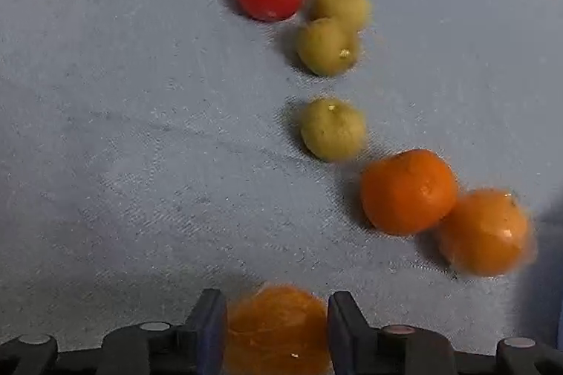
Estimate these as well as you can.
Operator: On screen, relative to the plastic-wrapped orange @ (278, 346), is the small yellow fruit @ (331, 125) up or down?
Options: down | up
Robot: up
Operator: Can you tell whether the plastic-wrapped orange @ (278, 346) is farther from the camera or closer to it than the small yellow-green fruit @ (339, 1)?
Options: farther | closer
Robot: closer
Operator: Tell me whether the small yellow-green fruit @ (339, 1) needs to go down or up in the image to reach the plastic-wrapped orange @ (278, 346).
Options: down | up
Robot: down
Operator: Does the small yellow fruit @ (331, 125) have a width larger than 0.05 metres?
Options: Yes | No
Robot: No
